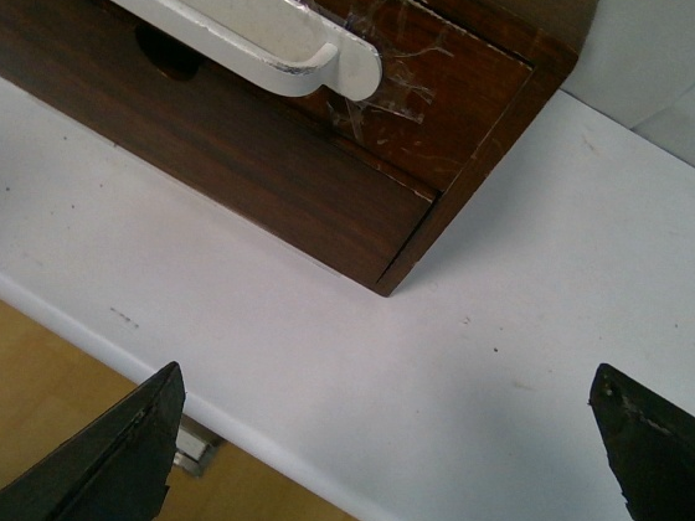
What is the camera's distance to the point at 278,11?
0.681 feet

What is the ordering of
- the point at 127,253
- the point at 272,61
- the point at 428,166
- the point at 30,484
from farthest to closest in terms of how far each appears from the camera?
the point at 127,253, the point at 428,166, the point at 272,61, the point at 30,484

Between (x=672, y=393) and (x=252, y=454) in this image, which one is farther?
(x=672, y=393)

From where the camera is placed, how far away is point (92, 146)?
1.152 feet

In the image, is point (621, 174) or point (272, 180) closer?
point (272, 180)

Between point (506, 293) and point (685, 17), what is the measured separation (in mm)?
290

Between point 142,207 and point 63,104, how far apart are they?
96mm

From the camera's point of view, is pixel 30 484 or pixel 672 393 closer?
pixel 30 484

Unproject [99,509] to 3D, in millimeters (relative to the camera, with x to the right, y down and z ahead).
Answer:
(-37, 37, 71)

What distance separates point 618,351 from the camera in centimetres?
39.5

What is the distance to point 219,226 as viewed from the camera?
0.347 meters

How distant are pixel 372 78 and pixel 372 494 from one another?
0.230 metres

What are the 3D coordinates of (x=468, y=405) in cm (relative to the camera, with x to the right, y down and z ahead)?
(8.2, 9.8, 33.5)

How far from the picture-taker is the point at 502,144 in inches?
8.54

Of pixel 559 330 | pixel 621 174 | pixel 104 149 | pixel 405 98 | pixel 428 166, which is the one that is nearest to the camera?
pixel 405 98

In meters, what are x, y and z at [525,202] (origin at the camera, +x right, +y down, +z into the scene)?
(0.161, -0.052, 0.448)

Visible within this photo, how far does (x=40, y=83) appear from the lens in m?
0.339

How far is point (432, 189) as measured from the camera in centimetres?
25.5

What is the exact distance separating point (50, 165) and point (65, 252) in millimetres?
71

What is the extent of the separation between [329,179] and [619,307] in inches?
11.51

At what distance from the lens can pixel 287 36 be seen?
8.28 inches

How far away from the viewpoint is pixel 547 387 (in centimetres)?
36.0
